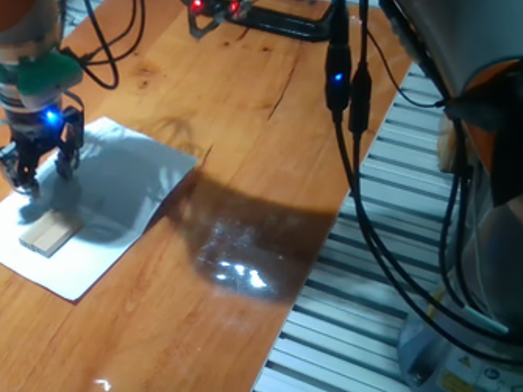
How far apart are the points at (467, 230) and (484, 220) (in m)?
0.021
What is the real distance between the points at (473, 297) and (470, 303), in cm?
0.8
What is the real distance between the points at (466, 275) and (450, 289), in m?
0.028
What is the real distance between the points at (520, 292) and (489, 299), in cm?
2.8
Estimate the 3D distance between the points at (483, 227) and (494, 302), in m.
0.074
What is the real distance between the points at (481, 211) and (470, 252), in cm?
4.2
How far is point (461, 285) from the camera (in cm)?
70.1
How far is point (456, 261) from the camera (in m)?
0.712
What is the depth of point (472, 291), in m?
0.688
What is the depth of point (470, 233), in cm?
70.6
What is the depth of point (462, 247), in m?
0.709
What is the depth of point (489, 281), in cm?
67.6
